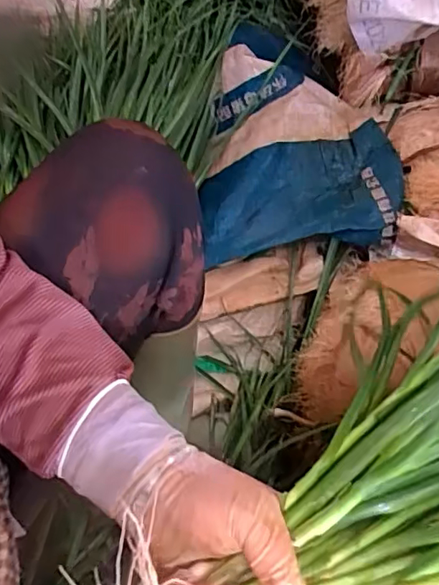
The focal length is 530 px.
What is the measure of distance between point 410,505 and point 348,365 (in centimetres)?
23.1

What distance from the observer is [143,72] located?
82.6 centimetres

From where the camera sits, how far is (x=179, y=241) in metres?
0.390

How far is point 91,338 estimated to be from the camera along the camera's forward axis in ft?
1.159

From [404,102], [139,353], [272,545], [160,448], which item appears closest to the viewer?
[272,545]

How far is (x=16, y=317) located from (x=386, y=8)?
59.8 centimetres

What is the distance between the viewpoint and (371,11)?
0.654 m

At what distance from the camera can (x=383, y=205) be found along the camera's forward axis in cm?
68.8

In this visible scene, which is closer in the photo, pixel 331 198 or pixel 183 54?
pixel 331 198

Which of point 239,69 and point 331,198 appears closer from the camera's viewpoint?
point 331,198

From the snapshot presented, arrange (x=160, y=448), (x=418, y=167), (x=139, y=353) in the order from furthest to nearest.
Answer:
(x=418, y=167) > (x=139, y=353) > (x=160, y=448)

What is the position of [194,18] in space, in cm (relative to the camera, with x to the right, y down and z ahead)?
(-4.1, -45.9, 84.5)

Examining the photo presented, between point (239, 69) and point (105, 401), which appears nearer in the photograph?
point (105, 401)

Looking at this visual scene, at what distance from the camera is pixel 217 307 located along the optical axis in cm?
68.6

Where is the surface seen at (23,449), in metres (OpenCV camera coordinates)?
(-0.118, 0.094, 0.322)

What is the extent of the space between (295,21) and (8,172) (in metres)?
0.543

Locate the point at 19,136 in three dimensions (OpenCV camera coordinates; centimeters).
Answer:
(-28.7, -22.4, 72.6)

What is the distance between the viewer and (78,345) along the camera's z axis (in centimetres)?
34.0

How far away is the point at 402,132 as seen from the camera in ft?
2.522

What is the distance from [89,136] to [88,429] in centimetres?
20.1

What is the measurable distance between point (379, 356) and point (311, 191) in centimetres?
35.7

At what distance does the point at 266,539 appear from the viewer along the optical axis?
0.271m

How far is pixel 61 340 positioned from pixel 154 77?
0.628 metres
